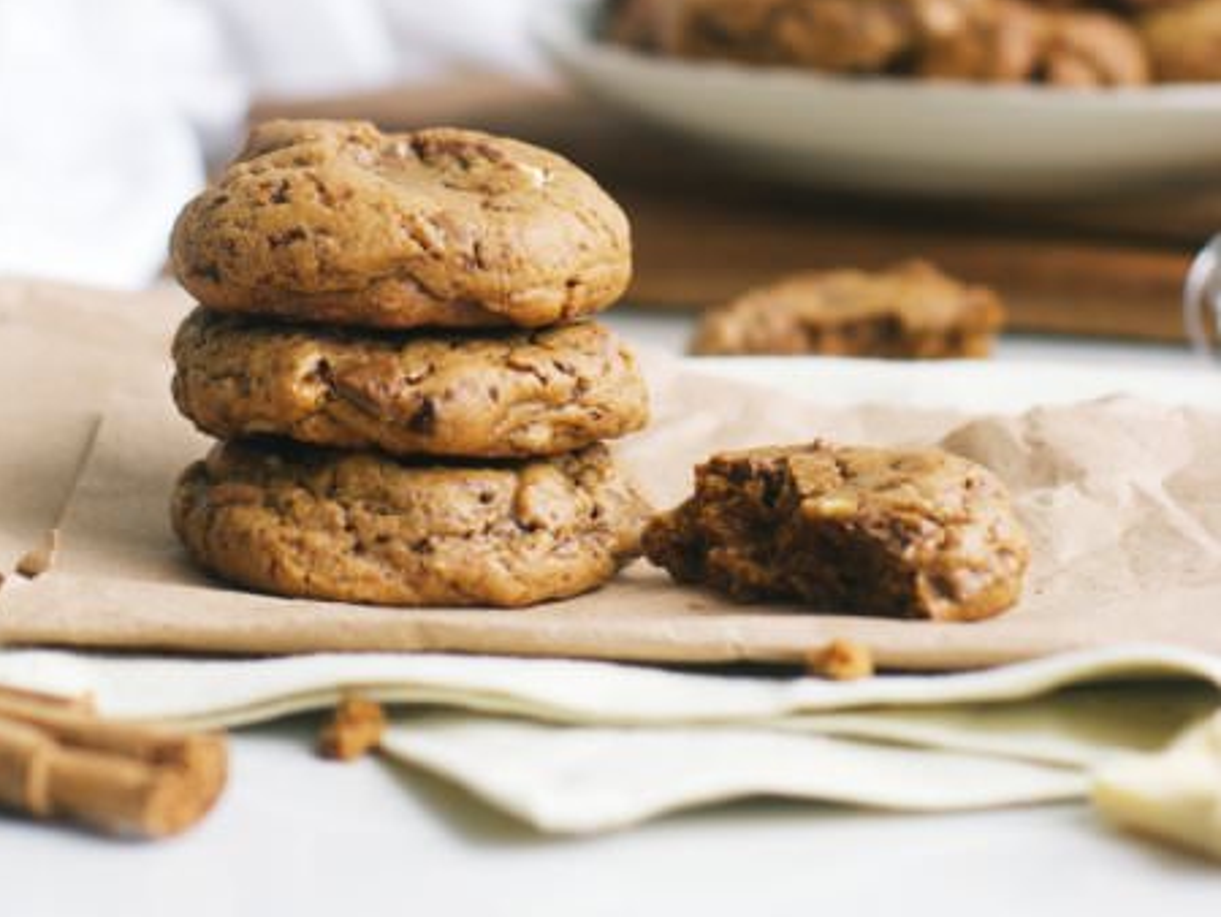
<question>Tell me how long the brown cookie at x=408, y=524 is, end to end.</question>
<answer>~2.8 inches</answer>
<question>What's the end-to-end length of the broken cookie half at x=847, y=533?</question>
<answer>~2.3 inches</answer>
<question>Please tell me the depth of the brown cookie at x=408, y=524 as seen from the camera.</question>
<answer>~23.8 inches</answer>
